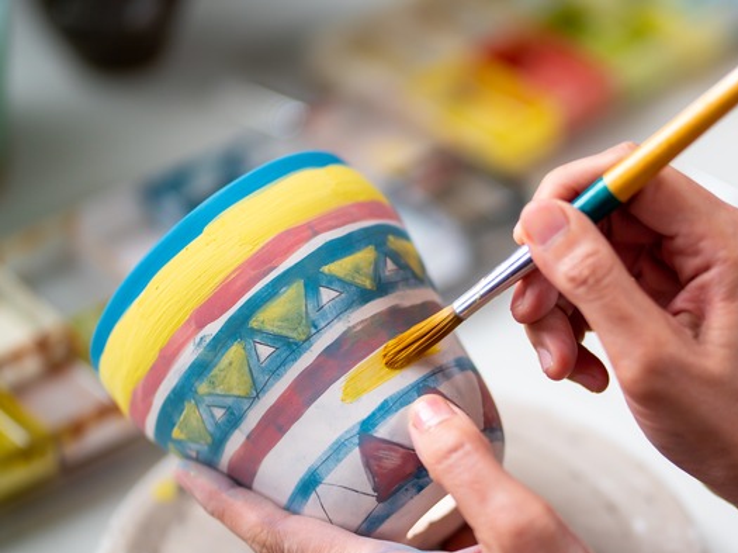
### which is deeper pixel (234, 377) or pixel (59, 514)
Pixel (59, 514), it's more distant.

### Measure the straight-line distance from the painted pottery bowl located at (288, 346) to pixel (59, 514). Report lengths in inches.
About 6.9 inches.

### Is the gap between the camera and the painted pottery bowl located at (288, 346) smaller than 38 inches? (yes/no)
yes

### depth from camera for pixel (332, 290)
Report lengths in inches.
Its depth is about 20.2 inches.

### From where this photo was taken, how far away is pixel (532, 307) in inches?
20.9 inches, roughly.

### Compute the norm of the vector from pixel (332, 290) to pixel (234, 377). Report lengths in inches.
roughly 1.4 inches

